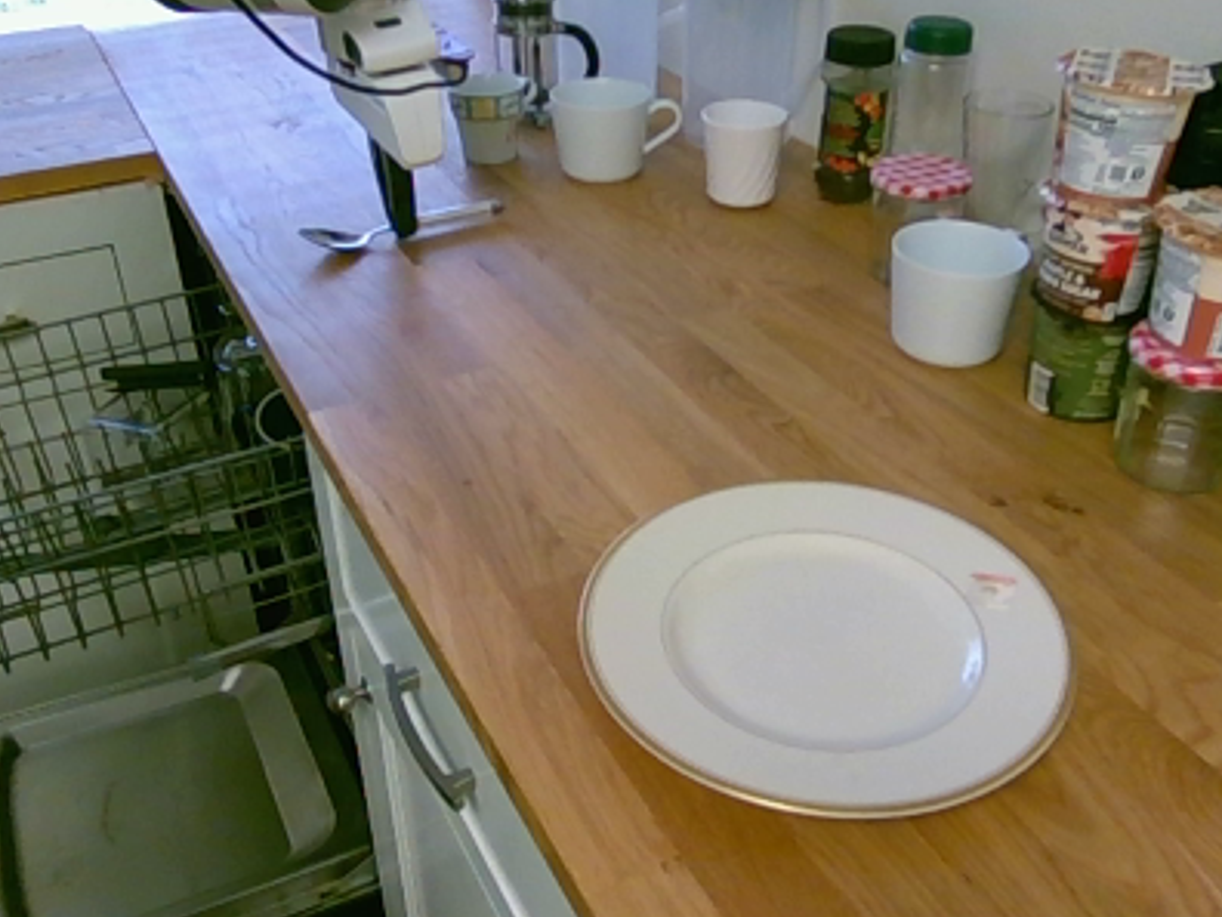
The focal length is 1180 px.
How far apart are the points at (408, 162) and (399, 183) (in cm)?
9.6
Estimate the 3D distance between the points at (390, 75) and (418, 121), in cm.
4.1
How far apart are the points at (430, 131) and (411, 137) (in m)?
0.016
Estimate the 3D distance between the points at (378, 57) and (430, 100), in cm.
5.2
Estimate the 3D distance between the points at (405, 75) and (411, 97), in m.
0.018
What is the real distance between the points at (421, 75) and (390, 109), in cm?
3.8
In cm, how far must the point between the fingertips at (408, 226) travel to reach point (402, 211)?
2.6
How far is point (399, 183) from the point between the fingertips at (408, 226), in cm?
5.4
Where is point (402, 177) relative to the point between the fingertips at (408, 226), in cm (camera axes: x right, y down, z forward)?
0.4, -3.6, -4.8
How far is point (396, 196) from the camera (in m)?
1.056
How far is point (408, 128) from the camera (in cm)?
94.1
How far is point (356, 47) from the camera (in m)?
0.921
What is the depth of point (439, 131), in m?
0.955
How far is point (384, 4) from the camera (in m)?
0.938
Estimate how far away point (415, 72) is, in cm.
93.7
